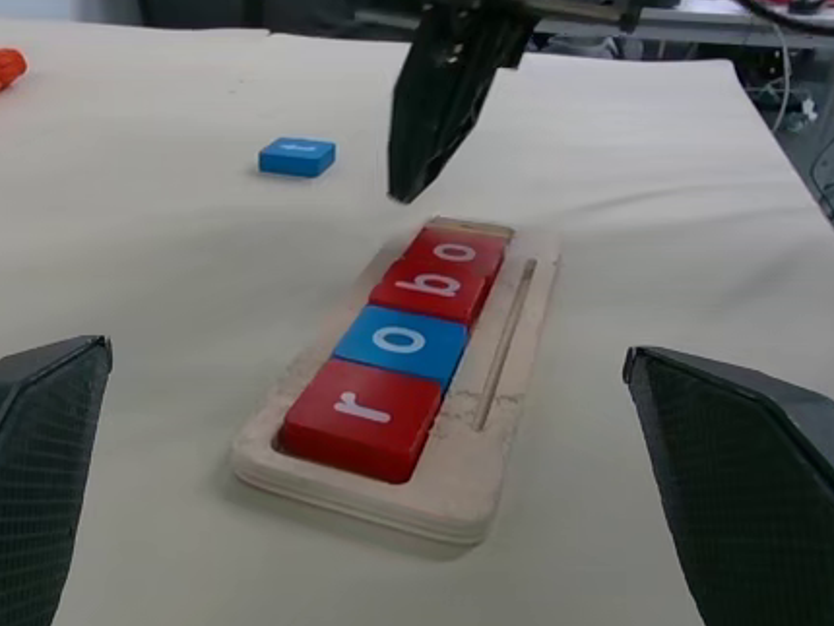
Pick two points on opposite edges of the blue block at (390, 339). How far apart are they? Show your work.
True size ≈ 3.0 cm
Endpoints: (351, 327), (459, 360)
Size in the image = sqrt((459 - 351)^2 + (360 - 327)^2) = 113 px
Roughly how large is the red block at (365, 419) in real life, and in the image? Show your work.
True size ≈ 3.0 cm
Endpoints: (296, 400), (425, 436)
Size in the image = sqrt((425 - 296)^2 + (436 - 400)^2) = 134 px
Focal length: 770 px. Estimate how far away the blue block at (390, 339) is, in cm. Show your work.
Distance from the camera = focal length * true size / size in the image = 770 * 3.0 / 113 = 20.4 cm
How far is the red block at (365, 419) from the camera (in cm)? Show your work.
Distance from the camera = focal length * true size / size in the image = 770 * 3.0 / 134 = 17.2 cm
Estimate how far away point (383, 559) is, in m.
0.153
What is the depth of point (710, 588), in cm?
8.0
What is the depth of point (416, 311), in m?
0.217
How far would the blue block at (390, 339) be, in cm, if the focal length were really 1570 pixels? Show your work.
Distance from the camera = focal length * true size / size in the image = 1570 * 3.0 / 113 = 41.7 cm
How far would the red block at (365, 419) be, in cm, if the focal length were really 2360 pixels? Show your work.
Distance from the camera = focal length * true size / size in the image = 2360 * 3.0 / 134 = 52.8 cm
